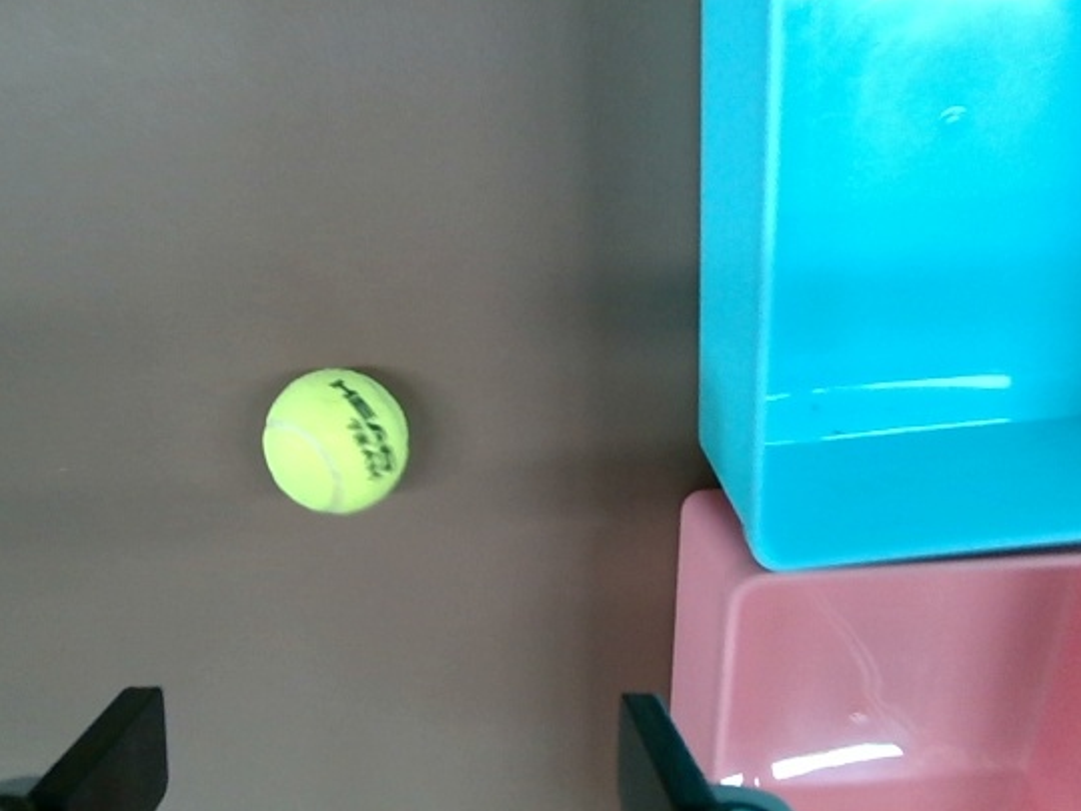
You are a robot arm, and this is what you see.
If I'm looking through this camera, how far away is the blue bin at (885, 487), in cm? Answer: 35.2
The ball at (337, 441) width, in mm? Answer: 65
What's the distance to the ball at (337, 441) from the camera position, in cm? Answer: 32.8
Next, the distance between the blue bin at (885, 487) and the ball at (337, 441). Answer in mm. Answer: 249
